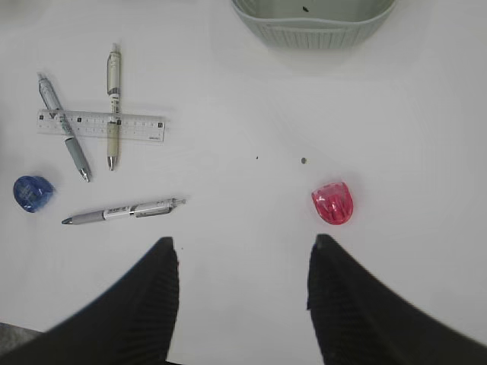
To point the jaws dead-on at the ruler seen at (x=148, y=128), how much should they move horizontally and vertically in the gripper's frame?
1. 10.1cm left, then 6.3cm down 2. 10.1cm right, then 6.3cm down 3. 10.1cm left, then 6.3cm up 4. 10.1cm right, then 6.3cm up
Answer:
1
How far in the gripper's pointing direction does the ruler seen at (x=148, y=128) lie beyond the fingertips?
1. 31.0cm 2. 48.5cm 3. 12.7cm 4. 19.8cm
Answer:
1
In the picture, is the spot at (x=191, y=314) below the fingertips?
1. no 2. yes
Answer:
2
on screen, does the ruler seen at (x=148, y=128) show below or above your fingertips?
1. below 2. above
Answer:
2
